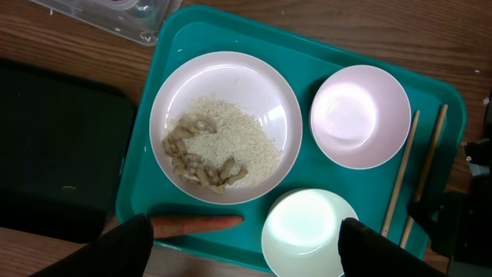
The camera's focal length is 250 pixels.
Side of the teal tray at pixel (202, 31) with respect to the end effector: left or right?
left
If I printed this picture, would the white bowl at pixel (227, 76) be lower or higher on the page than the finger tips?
higher
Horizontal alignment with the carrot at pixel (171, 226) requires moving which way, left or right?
left
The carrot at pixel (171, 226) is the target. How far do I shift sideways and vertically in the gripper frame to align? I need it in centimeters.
left 9 cm and down 16 cm
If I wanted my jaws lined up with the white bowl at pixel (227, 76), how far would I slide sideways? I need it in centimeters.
left 2 cm
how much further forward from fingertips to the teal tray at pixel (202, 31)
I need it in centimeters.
27 cm
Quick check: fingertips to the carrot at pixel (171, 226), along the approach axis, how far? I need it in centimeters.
15 cm
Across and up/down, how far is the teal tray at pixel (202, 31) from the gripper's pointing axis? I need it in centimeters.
left 6 cm and up 6 cm
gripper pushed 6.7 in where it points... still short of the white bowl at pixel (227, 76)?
yes
